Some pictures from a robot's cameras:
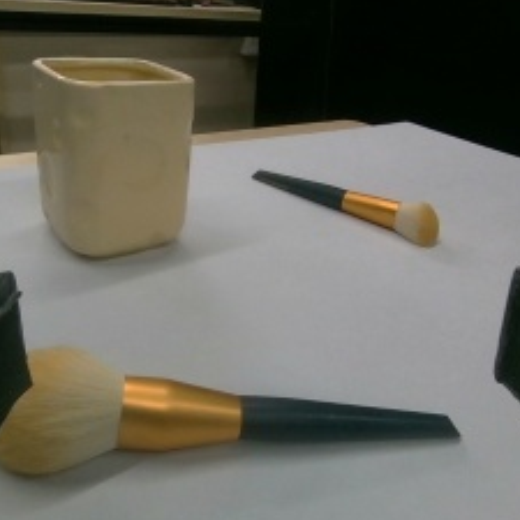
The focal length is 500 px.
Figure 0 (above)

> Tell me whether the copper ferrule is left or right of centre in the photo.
left
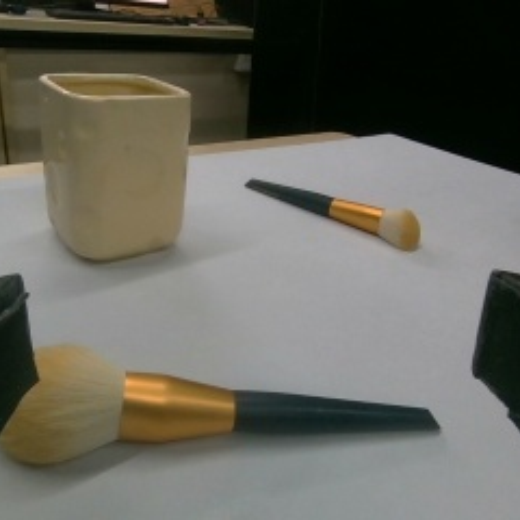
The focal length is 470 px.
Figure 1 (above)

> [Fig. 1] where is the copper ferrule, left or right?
left
